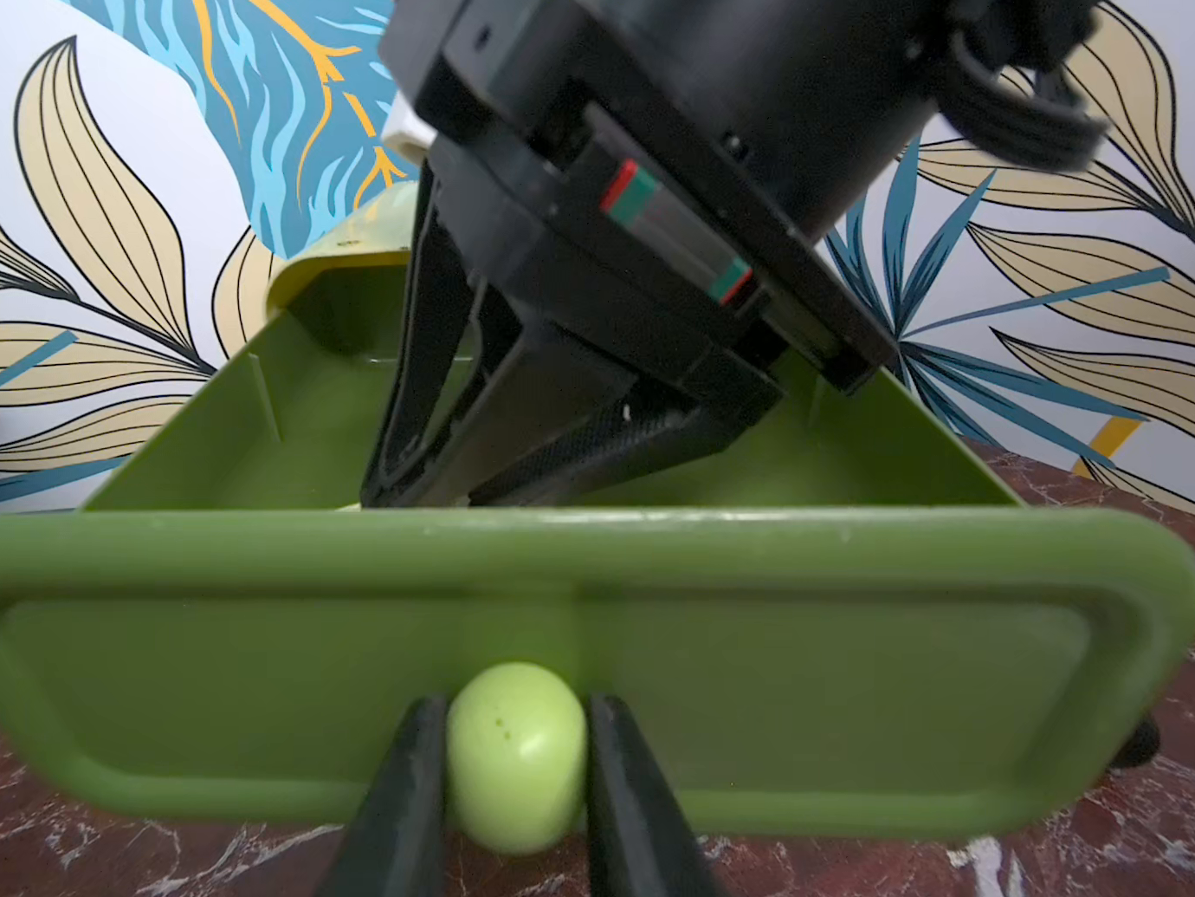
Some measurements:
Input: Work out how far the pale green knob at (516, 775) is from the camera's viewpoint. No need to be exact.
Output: 3 inches
